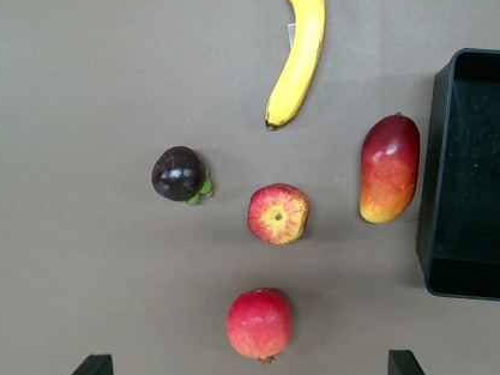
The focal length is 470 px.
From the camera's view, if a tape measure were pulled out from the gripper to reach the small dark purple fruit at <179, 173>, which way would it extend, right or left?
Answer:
Left.
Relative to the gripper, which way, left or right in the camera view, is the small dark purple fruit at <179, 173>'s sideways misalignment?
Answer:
Left.
